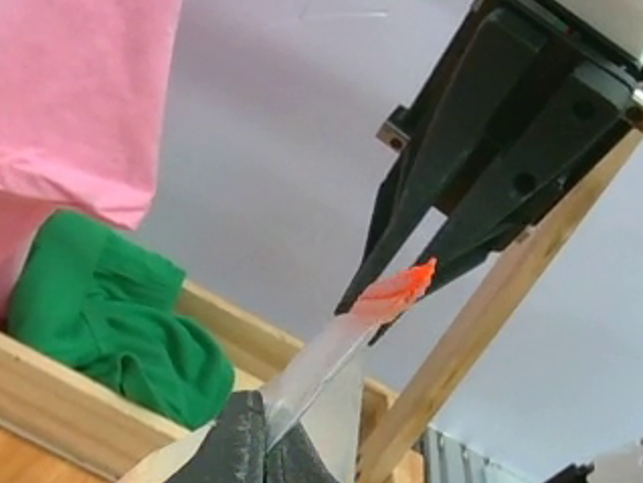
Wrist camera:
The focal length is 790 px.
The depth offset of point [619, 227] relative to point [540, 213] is 45.2 centimetres.
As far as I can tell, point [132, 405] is 49.3 centimetres from the camera.
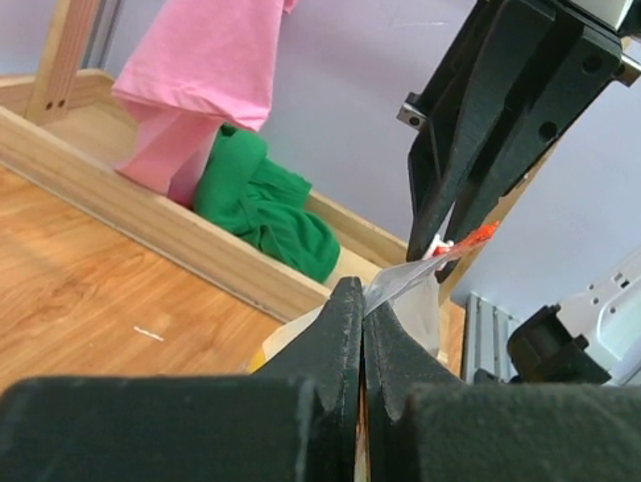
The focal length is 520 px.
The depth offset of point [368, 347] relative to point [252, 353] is -39.3 centimetres.
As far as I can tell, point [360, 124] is 78.4 centimetres from the camera.
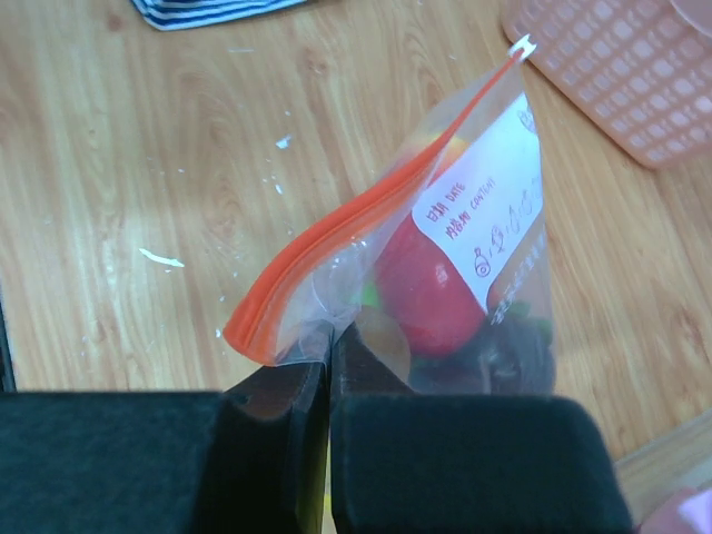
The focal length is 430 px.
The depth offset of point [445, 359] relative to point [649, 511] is -14.0 centimetres.
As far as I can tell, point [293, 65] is 38.6 centimetres from the camera.
